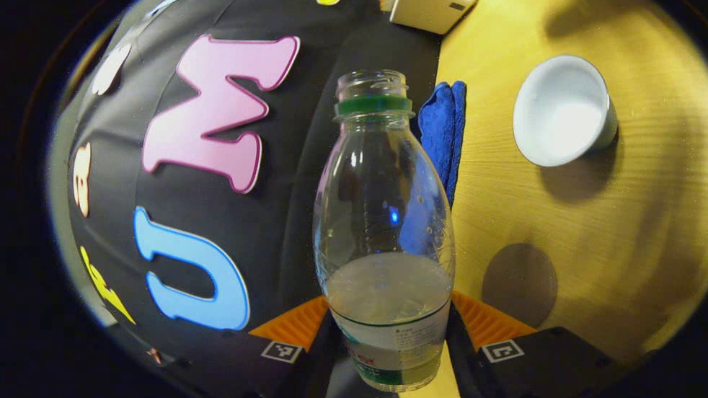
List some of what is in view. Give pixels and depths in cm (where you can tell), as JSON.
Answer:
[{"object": "towel", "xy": [443, 127], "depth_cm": 32.6}, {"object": "round brown coaster", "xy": [519, 283], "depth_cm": 13.8}, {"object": "teacup", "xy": [560, 110]}]

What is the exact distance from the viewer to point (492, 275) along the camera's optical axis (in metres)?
0.175

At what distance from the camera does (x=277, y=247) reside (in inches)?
17.08

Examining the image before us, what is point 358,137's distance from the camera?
0.288ft

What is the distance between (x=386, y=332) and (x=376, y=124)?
0.098 m

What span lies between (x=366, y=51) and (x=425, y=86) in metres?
0.161

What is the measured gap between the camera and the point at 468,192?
25.7cm

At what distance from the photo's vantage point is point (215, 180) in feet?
1.276

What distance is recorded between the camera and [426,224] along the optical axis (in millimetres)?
85

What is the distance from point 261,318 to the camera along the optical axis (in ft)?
1.459

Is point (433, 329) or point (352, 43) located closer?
point (433, 329)

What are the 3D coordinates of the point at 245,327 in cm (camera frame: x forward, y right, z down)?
(43.0, -27.5, 34.6)

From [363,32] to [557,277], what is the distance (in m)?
0.583

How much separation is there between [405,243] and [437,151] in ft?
0.965

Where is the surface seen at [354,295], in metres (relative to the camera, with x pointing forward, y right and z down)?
(0.089, -0.001, 0.045)

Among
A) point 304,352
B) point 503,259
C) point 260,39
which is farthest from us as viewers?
point 260,39

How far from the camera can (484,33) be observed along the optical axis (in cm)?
24.2
